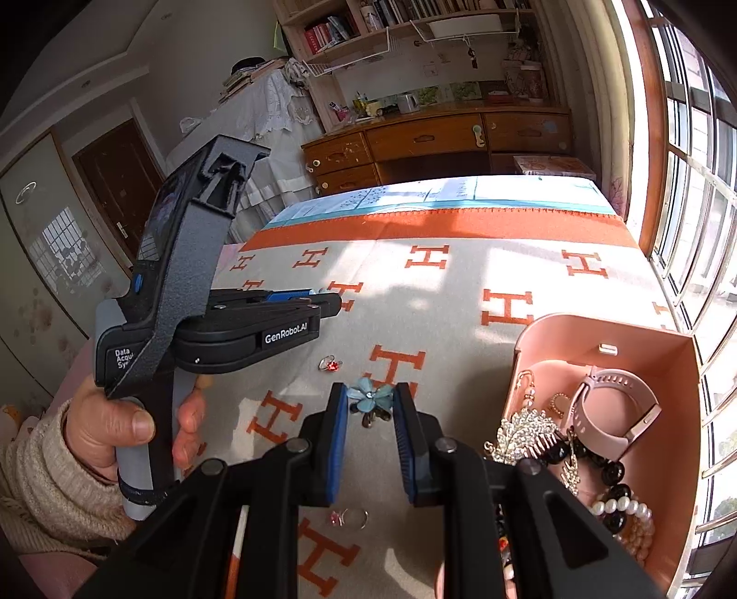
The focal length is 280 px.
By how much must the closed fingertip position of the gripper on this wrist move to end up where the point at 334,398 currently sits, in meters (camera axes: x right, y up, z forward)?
(-0.015, 0.005, -0.022)

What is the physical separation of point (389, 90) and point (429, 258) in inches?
59.36

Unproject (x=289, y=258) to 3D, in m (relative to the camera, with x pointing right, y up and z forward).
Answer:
(-0.124, 0.091, 0.416)

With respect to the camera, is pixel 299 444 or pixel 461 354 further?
pixel 461 354

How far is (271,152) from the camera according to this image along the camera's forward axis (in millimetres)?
1169

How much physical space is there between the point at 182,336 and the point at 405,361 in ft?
0.535

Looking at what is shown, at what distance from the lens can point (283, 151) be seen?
1202 millimetres

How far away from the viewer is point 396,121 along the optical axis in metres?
0.920

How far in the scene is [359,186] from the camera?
1215mm

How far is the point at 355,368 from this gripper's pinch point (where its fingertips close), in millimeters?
101

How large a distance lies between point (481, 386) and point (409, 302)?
11.0cm

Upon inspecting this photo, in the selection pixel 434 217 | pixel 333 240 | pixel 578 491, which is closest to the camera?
pixel 578 491

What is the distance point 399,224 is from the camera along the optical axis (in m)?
0.379

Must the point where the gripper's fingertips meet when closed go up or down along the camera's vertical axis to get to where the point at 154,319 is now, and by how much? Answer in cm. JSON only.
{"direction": "up", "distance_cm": 3.6}

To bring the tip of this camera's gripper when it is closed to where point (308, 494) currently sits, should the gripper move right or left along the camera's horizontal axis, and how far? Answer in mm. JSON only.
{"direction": "left", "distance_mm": 18}

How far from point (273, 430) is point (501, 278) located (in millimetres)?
244

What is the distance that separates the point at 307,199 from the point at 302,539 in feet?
4.881

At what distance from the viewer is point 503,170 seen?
884 millimetres

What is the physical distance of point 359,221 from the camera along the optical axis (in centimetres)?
42.4

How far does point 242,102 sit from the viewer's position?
1.144m

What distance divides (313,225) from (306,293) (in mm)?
289

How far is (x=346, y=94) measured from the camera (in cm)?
128.6

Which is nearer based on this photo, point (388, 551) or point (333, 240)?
point (388, 551)

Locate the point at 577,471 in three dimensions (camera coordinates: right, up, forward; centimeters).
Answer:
(11.4, -8.4, 10.5)

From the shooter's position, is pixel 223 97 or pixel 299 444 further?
pixel 223 97

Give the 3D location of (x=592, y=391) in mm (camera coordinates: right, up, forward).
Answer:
(149, -49, 140)

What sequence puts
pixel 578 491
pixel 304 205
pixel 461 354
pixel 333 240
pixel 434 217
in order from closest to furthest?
1. pixel 578 491
2. pixel 461 354
3. pixel 434 217
4. pixel 333 240
5. pixel 304 205
